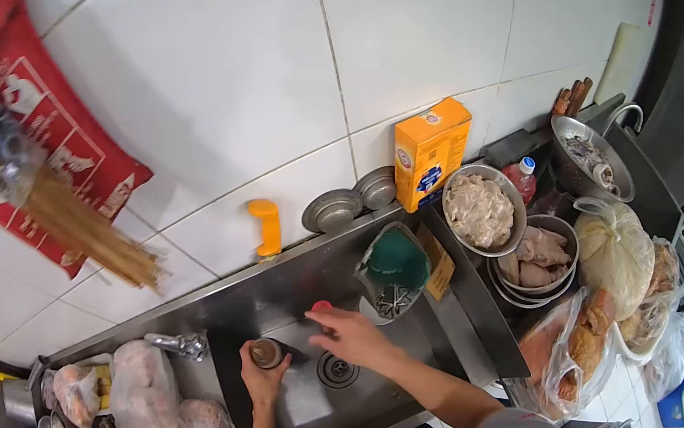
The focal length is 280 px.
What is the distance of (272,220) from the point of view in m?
0.399

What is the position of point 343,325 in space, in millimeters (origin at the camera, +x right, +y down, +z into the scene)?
(3, 161, 389)

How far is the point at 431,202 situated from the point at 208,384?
0.612 m

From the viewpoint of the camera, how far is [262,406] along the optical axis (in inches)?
16.31

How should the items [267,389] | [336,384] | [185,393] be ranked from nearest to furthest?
[267,389] < [185,393] < [336,384]

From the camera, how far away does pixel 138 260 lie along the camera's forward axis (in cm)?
19.5

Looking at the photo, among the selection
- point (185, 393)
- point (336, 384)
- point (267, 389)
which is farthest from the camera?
point (336, 384)

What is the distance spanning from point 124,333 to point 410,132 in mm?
721

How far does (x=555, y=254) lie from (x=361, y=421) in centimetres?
60.5

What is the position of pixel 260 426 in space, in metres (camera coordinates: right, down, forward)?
(-0.141, 0.378, 0.386)

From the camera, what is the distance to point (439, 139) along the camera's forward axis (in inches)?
14.91

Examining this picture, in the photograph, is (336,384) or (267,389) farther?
(336,384)

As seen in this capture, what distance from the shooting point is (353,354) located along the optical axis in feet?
1.205

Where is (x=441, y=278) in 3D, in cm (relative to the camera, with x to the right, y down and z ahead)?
(20.3, 12.8, 54.3)

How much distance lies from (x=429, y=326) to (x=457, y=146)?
1.737 feet

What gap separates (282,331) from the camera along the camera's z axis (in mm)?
746

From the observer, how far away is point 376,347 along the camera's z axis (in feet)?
1.208

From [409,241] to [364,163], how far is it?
0.172 metres

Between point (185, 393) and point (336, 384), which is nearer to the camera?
point (185, 393)

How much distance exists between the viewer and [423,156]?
0.386m

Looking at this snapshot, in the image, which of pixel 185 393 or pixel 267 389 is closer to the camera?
pixel 267 389

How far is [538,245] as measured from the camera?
0.402 metres

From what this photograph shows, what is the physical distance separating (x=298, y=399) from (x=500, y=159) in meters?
0.766
